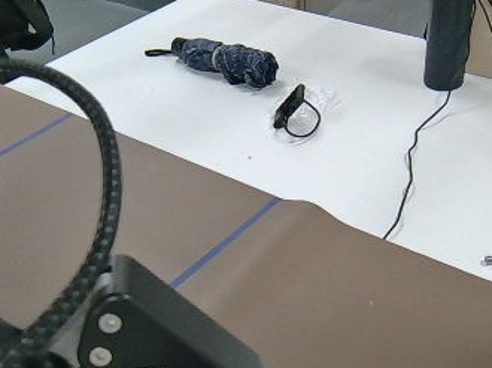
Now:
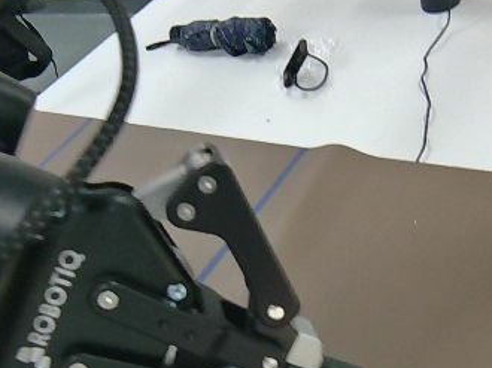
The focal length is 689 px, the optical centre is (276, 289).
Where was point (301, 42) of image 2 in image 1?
[300, 87]
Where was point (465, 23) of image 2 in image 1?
[463, 107]
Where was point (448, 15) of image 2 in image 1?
[447, 95]
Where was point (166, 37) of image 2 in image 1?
[167, 47]
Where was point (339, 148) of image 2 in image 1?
[311, 206]
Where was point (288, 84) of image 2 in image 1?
[278, 125]
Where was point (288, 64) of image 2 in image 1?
[282, 105]
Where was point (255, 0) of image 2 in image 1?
[264, 33]
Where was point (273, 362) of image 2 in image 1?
moved
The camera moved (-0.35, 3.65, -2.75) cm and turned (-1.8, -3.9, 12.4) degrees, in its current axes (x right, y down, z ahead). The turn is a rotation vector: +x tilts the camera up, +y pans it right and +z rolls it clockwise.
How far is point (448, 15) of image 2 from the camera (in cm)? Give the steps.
Match in image 1: (447, 95)
Lens distortion: small
With the camera's turn undone = (447, 95) rotated by (1.8, 3.9, -12.4) degrees = (450, 30)
Disparity in y = 30 - 15 = 15 px
Pixels from centre = 30 - 289 = -259 px
Depth = (focal length * move down - pixels from centre * move ahead) / disparity = (689 * 3.65 - (-259) * (-2.75)) / 15 = (2514.85 - 712.25) / 15 = 1802.6 / 15 = 120.2 cm
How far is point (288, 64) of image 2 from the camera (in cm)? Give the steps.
Match in image 1: (282, 105)
Lens distortion: small
With the camera's turn undone = (282, 105) rotated by (1.8, 3.9, -12.4) degrees = (286, 80)
Disparity in y = 80 - 64 = 16 px
Pixels from centre = 80 - 289 = -209 px
Depth = (focal length * move down - pixels from centre * move ahead) / disparity = (689 * 3.65 - (-209) * (-2.75)) / 16 = (2514.85 - 574.75) / 16 = 1940.1 / 16 = 121.3 cm
